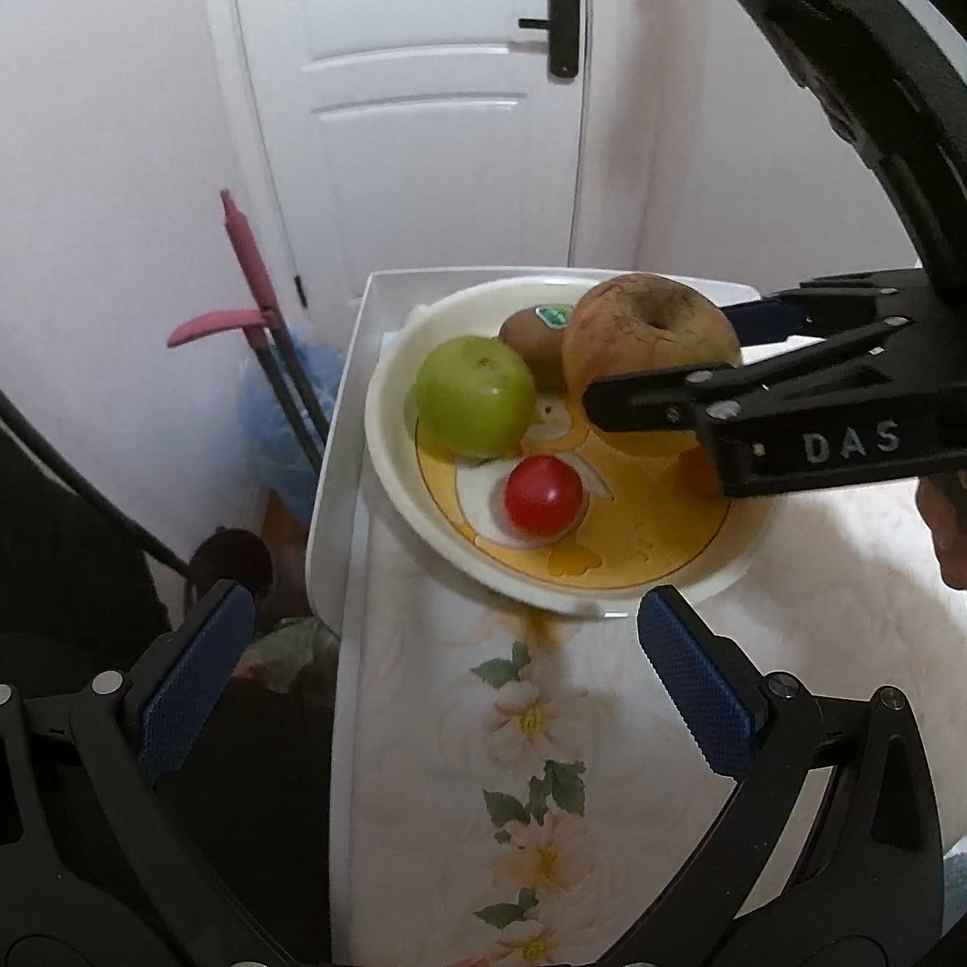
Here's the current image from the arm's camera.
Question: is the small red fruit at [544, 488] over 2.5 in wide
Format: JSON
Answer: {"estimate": false}

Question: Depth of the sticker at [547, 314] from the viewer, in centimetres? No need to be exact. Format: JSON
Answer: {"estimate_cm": 22}

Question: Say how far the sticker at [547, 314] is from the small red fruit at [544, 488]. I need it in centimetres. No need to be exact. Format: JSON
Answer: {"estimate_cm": 9}

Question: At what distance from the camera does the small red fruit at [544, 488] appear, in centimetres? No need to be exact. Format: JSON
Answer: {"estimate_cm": 17}

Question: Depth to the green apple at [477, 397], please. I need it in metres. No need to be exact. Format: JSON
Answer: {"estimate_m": 0.18}

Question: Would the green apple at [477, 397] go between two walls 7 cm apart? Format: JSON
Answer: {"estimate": true}

